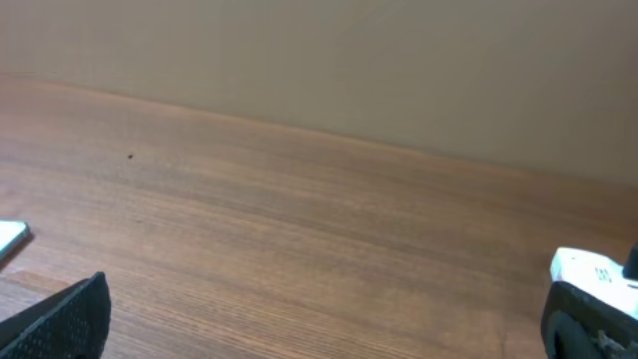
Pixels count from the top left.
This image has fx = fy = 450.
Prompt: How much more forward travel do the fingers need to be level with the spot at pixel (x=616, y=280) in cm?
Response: 17.5 centimeters

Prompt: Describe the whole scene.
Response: A brown wood-grain surface fills most of the view, with a plain beige-grey area behind it. A pale object is partly visible at the left edge, and a white object sits at the right edge, partly hidden. Dark gripper fingers show in the two bottom corners.

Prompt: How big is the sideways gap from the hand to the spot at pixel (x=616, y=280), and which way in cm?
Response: 20.4 centimeters to the right

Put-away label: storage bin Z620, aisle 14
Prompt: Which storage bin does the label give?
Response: The label gives storage bin Z620.

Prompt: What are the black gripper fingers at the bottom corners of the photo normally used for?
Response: They are normally used for grasping and holding objects.

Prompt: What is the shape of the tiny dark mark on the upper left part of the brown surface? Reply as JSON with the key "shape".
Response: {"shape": "round"}

